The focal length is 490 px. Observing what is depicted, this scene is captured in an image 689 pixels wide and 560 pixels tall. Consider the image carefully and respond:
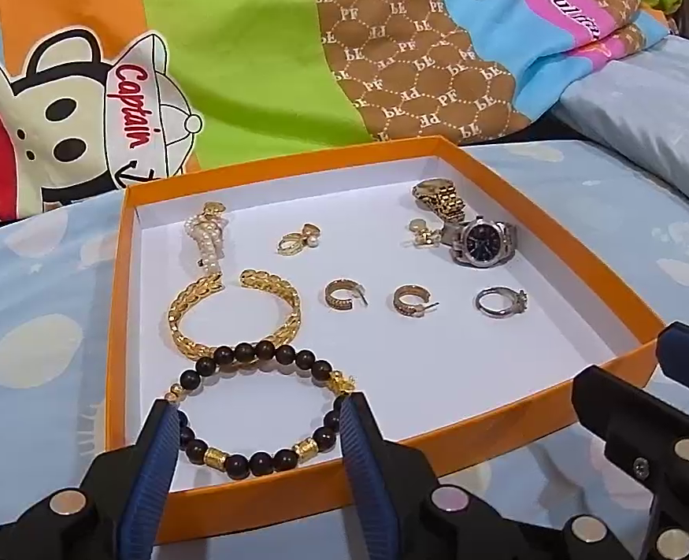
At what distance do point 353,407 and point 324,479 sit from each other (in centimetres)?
2.8

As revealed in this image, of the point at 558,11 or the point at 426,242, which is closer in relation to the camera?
the point at 426,242

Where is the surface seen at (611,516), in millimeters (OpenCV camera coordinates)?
(96, 79, 135)

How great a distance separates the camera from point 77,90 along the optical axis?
331 mm

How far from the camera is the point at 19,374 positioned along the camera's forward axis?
183 mm

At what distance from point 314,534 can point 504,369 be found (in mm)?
103

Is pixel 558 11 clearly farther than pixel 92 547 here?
Yes

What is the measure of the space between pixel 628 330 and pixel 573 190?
163 mm

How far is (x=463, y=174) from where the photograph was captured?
29.8 centimetres

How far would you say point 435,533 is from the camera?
7.6 cm

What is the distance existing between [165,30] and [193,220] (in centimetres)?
20.3

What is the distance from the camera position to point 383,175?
1.028 ft

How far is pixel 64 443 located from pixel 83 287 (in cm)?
10.1

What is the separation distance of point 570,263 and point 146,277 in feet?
0.71

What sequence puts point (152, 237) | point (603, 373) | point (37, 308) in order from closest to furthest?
point (603, 373)
point (37, 308)
point (152, 237)

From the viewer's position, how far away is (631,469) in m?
0.09

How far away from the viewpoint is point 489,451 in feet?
0.50

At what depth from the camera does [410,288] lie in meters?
0.23

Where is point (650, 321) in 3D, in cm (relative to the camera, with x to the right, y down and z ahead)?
(12.8, 1.6, 17.1)

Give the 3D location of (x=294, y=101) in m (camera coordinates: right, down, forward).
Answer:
(-0.038, -0.149, 0.387)

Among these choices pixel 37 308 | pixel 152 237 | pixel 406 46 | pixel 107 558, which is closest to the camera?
pixel 107 558

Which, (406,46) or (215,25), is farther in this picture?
(406,46)

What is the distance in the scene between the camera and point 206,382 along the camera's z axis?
0.606 ft
